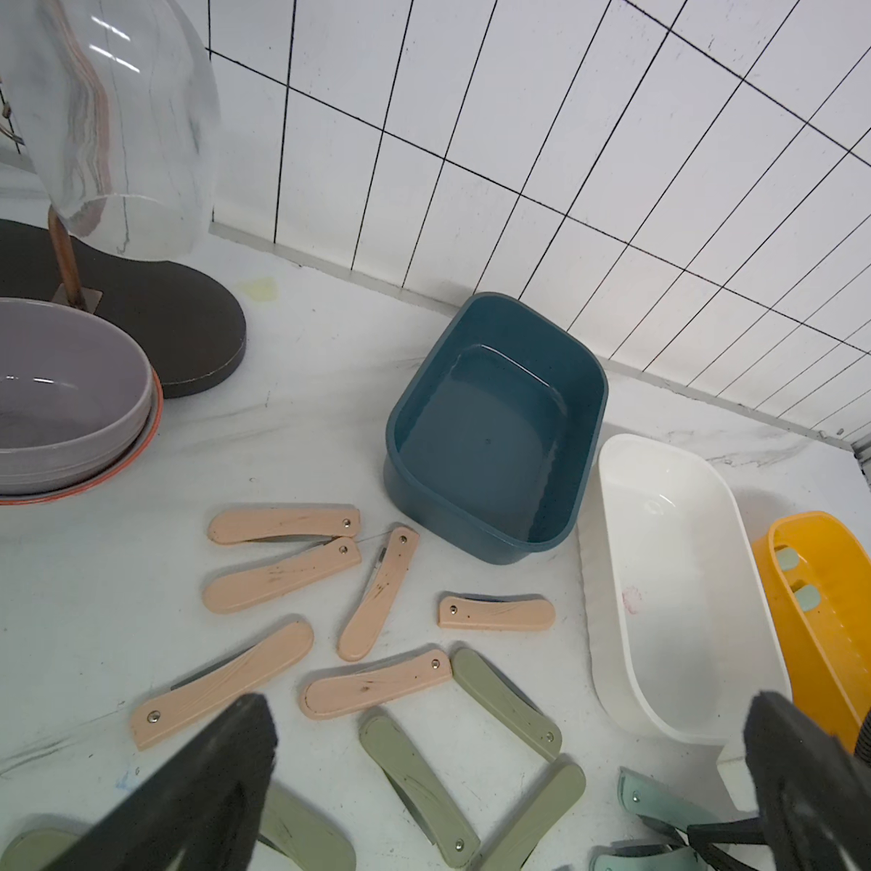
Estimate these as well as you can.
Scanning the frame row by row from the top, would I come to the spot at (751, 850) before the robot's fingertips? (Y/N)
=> N
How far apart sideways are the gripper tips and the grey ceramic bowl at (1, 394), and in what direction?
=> 28.8 cm to the left
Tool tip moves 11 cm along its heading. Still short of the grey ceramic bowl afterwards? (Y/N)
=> Y
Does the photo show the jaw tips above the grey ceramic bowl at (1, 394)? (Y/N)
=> N
